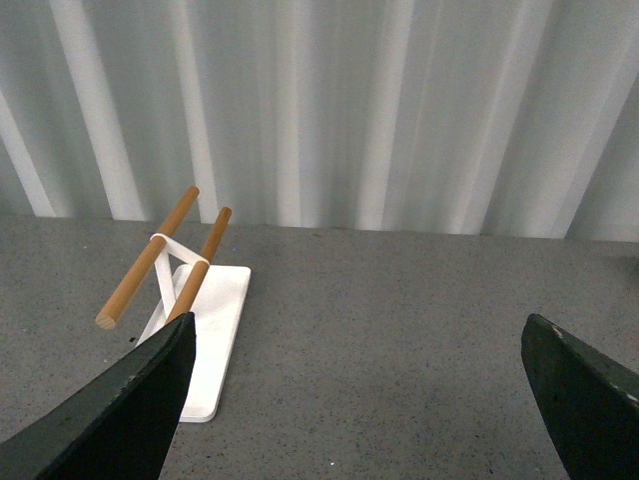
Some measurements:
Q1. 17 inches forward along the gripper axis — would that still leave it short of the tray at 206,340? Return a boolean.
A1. false

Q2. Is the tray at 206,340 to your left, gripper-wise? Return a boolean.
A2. true

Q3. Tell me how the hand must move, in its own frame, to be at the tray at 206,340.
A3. 5.4 inches to the left, then 9.8 inches down, then 10.3 inches forward

